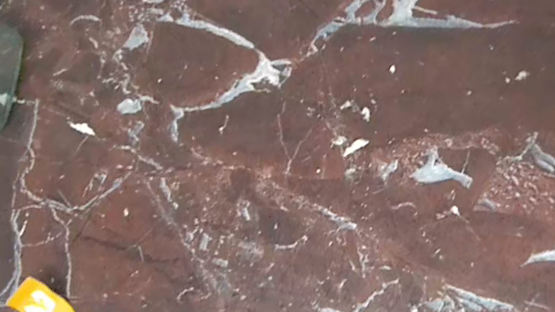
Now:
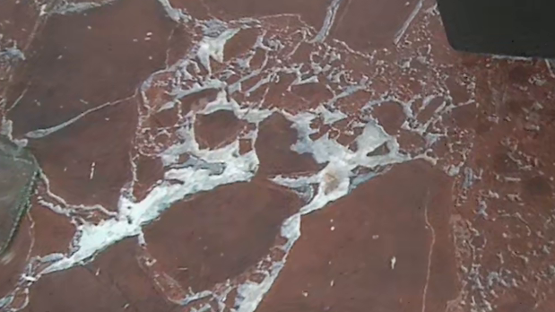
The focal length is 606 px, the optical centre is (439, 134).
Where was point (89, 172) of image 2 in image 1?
out of view
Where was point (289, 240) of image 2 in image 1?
out of view
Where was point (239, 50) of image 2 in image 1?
out of view
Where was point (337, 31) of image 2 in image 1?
out of view
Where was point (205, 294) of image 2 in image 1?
out of view
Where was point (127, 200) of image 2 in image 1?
out of view
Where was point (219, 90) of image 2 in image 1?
out of view
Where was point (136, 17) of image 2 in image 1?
out of view
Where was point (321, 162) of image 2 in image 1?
out of view
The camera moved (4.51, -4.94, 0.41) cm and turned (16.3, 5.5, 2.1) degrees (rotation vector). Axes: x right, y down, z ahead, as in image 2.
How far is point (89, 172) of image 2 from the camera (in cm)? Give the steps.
In image 1: out of view, so can't triangulate
Estimated depth ≈ 30.5 cm
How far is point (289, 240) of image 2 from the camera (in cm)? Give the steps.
In image 1: out of view, so can't triangulate
Estimated depth ≈ 27.7 cm
